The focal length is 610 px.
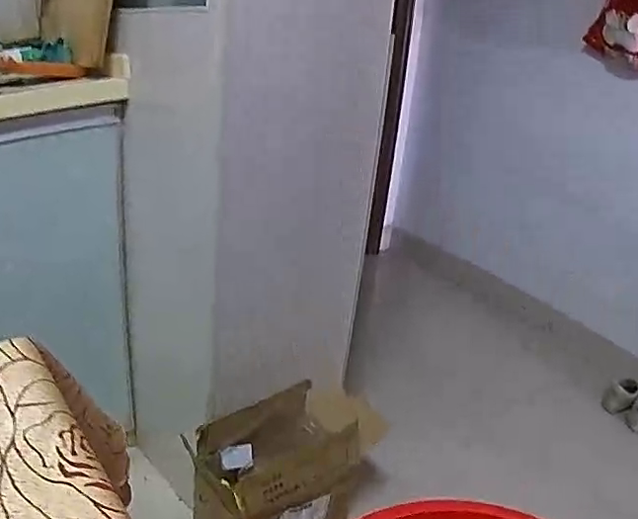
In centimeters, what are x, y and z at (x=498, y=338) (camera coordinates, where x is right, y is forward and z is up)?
(58.8, 193.1, -23.8)

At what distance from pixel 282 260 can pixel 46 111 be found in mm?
447

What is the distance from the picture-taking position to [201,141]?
2.715 feet

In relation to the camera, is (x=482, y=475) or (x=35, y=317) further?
(x=482, y=475)

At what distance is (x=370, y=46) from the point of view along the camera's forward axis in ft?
2.990

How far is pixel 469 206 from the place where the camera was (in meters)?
2.218

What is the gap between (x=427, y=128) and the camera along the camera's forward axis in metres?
2.286

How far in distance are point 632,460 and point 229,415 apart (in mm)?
1124

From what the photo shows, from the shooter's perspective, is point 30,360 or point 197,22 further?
point 197,22

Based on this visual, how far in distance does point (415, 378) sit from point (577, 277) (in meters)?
0.724

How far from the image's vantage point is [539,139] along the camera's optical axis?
1.943 m

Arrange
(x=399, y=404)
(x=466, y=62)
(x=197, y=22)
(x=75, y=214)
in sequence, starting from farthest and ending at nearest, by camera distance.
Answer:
(x=466, y=62), (x=399, y=404), (x=75, y=214), (x=197, y=22)

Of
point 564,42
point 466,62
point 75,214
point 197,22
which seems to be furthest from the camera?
point 466,62

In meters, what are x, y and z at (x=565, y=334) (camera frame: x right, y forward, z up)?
(0.846, 1.966, -0.219)

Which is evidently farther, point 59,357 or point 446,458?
point 446,458

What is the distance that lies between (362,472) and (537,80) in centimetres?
139.8

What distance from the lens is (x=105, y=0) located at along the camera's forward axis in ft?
2.931

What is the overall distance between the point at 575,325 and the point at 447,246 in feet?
1.954

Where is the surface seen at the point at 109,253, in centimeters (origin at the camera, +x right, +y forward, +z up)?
(-36.9, 104.4, 2.1)

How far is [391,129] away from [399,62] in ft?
0.858

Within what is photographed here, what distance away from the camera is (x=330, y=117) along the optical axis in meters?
0.912

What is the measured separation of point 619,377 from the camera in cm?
178.1

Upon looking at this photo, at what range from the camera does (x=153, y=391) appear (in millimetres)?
1120
